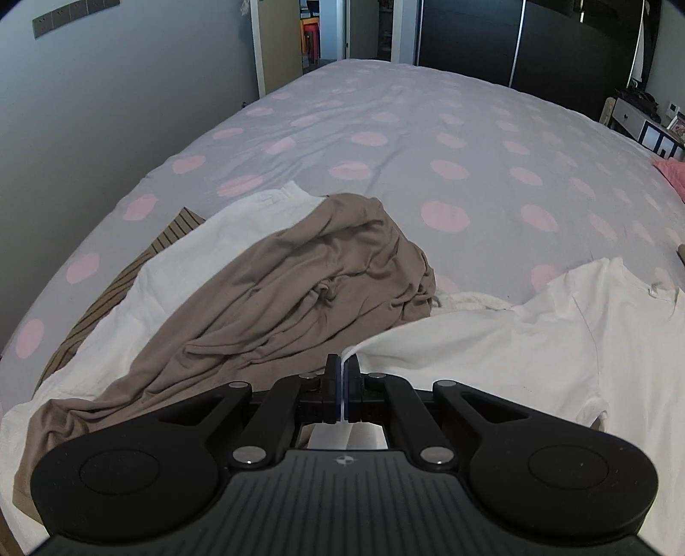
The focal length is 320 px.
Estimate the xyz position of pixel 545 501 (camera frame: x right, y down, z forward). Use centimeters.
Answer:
(3.6, 3.9, 4.0)

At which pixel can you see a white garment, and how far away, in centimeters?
[171,274], 28.6 centimeters

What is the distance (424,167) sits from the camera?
0.542m

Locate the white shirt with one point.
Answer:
(535,355)

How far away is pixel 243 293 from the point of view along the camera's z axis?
24.4 cm

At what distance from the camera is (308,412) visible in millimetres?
98

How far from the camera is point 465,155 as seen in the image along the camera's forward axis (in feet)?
1.925

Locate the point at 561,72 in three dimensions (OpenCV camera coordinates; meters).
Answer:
(1.495, -1.477, 1.444)

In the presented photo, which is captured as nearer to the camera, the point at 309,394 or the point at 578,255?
the point at 309,394

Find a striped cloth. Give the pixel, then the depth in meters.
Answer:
[111,295], 0.338 meters

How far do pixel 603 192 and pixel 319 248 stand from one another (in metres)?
0.739

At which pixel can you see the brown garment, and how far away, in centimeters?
[300,291], 24.4 centimeters

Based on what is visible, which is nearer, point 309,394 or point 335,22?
point 309,394

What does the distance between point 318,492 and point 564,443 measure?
0.055 meters

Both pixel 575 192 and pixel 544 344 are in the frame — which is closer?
pixel 544 344

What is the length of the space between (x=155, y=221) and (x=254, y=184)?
0.592 feet

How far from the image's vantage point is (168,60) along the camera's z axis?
102.4 centimetres

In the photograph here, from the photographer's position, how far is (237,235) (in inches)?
12.15

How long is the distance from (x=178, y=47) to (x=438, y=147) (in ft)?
4.409

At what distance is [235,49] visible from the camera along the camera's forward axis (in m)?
1.345

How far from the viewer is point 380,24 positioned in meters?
2.960
